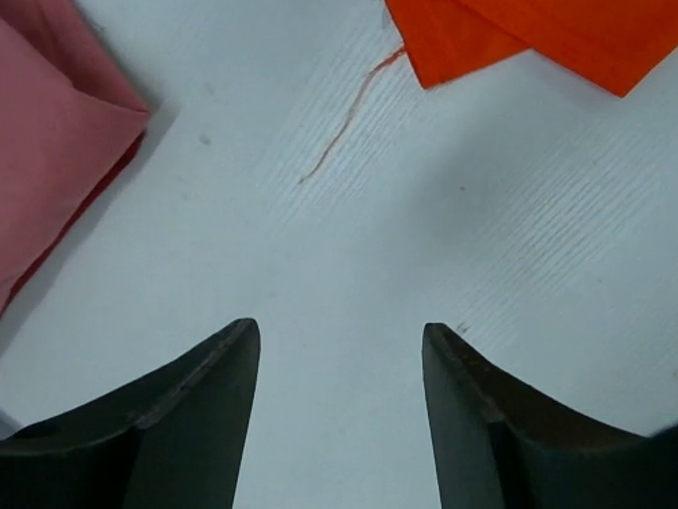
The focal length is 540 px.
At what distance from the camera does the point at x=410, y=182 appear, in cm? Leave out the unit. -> 30.3
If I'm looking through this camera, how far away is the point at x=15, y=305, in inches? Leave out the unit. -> 15.1
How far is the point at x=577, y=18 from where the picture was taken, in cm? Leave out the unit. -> 26.0
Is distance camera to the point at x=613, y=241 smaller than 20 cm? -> no
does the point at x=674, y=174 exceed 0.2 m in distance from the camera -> yes
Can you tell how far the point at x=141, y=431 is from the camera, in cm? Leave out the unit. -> 7.6
